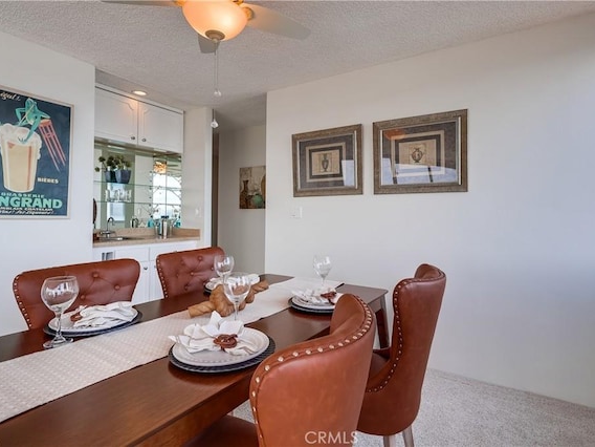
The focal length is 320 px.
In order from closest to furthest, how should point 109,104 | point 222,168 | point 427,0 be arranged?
point 427,0, point 109,104, point 222,168

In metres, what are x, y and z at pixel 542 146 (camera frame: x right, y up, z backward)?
(1.59, 0.50, -2.08)

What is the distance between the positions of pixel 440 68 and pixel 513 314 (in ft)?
6.03

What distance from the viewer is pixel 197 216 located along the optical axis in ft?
12.5

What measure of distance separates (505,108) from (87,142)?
3.24 metres

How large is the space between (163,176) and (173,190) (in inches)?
7.8

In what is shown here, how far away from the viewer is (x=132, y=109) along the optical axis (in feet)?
10.9

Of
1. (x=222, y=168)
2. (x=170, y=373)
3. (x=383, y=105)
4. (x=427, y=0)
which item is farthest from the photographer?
(x=222, y=168)

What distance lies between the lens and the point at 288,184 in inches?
124

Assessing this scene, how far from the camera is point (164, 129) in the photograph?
3651mm

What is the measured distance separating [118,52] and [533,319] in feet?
11.6

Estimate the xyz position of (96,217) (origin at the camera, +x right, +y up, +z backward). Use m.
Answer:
(-2.11, 0.06, -3.31)

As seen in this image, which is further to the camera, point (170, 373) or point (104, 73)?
point (104, 73)

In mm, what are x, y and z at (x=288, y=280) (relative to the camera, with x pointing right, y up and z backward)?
(-58, -363, -2015)

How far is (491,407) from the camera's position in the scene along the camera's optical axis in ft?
6.39

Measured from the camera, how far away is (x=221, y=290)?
131cm

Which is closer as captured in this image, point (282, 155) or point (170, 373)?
point (170, 373)

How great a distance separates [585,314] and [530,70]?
5.25ft

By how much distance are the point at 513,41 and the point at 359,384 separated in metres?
2.56

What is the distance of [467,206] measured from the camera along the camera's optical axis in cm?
231

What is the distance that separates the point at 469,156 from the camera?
7.52 ft

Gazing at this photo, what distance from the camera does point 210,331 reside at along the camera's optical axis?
3.16 feet

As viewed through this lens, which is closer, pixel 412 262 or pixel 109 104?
pixel 412 262
